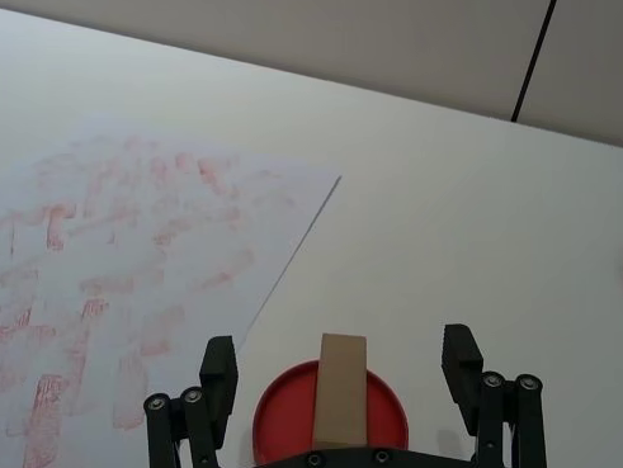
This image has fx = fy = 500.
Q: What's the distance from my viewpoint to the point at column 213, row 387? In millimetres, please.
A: 158 mm or so.
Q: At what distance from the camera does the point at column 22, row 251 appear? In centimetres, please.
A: About 28.4 cm.
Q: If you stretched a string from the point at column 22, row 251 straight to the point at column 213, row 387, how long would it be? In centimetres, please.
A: I'd say 18.7 cm.
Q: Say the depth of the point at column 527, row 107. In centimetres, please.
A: I'd estimate 41.5 cm.
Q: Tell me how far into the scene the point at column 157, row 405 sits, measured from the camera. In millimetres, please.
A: The camera is 149 mm from the point at column 157, row 405.
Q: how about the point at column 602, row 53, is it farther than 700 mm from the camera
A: Nope
